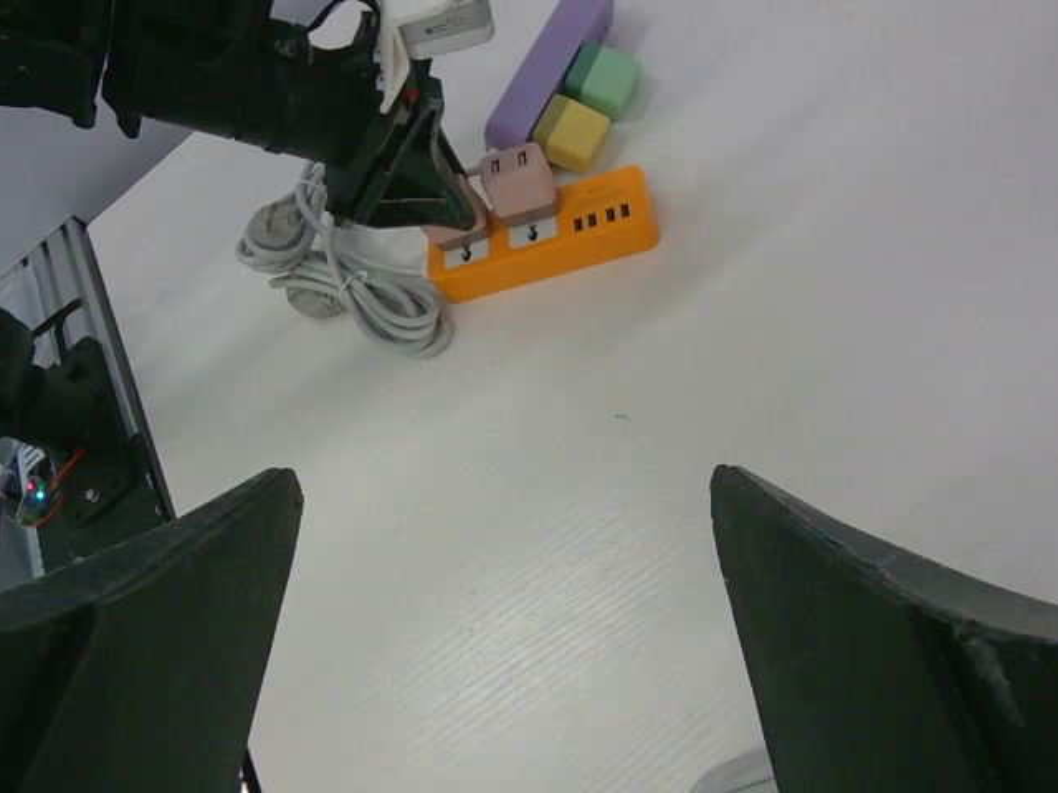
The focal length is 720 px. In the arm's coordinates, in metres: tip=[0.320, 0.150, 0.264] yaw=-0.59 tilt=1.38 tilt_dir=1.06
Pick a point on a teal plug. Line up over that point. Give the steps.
Teal plug: at (602, 78)
Spot straight below the gripper: (694, 648)
Error right in the image ≈ -0.012 m
Error up in the image ≈ 0.385 m
Image right, in the arm's axes = (cos(yaw), sin(yaw)) = (cos(-0.59), sin(-0.59)) = (0.831, -0.556)
Image up, in the arm's axes = (-sin(yaw), cos(yaw)) = (0.556, 0.831)
Move = error right × image right + error up × image up = -0.012 × (0.831, -0.556) + 0.385 × (0.556, 0.831) = (0.204, 0.327) m
Goal = tip + move = (0.320, 0.150) + (0.204, 0.327) = (0.524, 0.477) m
Distance to move = √(0.204² + 0.327²) = 0.385 m
Already lined up (within 0.02 m)? 0.385 ≥ 0.02, so no
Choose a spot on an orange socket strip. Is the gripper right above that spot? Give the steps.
Orange socket strip: at (602, 230)
Spot straight below the gripper: (694, 648)
Error right in the image ≈ -0.024 m
Error up in the image ≈ 0.253 m
Image right, in the arm's axes = (cos(yaw), sin(yaw)) = (cos(-0.59), sin(-0.59)) = (0.831, -0.556)
Image up, in the arm's axes = (-sin(yaw), cos(yaw)) = (0.556, 0.831)
Move = error right × image right + error up × image up = -0.024 × (0.831, -0.556) + 0.253 × (0.556, 0.831) = (0.121, 0.224) m
Goal = tip + move = (0.320, 0.150) + (0.121, 0.224) = (0.441, 0.374) m
Distance to move = √(0.121² + 0.224²) = 0.255 m
Lined up (within 0.02 m)? 0.255 ≥ 0.02, so no
